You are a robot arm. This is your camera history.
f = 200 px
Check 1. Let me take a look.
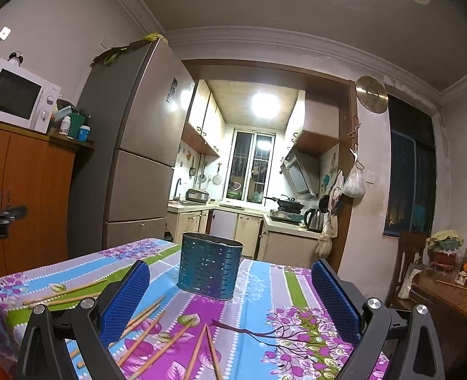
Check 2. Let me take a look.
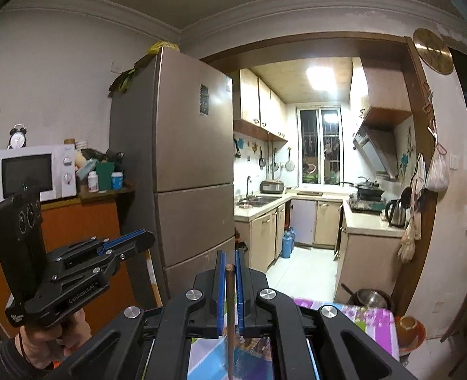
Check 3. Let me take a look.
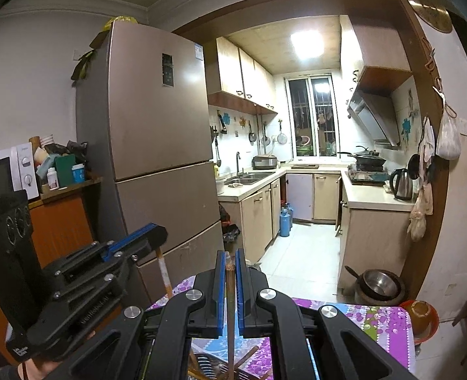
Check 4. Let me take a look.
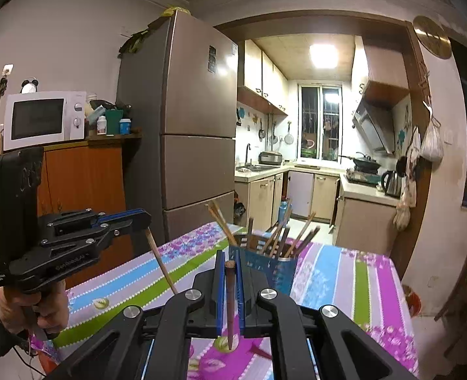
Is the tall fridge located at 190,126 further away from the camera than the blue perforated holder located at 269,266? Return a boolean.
True
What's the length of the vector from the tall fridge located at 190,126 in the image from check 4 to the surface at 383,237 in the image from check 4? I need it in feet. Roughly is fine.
5 ft
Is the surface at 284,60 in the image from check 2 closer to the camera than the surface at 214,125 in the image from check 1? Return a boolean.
True
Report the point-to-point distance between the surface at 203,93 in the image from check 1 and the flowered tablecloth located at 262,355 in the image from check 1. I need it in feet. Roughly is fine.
8 ft
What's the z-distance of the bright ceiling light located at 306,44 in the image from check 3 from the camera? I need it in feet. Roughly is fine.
6 ft
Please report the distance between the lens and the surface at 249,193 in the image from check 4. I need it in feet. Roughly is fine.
6 ft
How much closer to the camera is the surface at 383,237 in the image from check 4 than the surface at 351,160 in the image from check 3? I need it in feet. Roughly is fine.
5 ft
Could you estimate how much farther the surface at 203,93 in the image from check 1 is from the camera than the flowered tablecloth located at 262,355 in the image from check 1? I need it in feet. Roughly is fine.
6 ft
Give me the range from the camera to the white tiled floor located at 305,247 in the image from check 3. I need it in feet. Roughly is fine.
7 ft
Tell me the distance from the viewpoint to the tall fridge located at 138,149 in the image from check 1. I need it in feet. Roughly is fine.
3 ft
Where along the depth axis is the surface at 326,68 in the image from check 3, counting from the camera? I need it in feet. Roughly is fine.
8 ft
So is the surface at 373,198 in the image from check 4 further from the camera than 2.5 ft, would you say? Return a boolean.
True
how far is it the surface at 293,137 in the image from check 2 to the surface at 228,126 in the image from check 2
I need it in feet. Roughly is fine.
8 ft
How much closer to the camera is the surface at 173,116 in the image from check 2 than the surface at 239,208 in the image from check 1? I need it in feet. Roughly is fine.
8 ft
